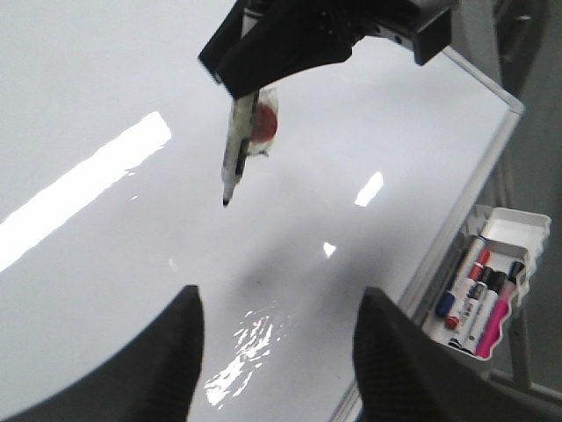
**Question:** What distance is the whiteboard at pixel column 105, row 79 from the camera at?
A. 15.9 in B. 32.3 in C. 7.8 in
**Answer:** A

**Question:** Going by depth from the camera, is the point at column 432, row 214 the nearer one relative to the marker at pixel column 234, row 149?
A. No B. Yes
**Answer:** A

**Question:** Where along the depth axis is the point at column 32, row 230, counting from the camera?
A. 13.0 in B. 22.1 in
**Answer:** A

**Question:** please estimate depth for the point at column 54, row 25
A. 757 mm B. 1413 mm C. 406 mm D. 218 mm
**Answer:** C

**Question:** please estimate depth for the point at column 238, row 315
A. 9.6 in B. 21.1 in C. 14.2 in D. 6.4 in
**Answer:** C

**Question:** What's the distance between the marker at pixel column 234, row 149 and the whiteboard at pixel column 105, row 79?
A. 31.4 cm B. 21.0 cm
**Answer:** B

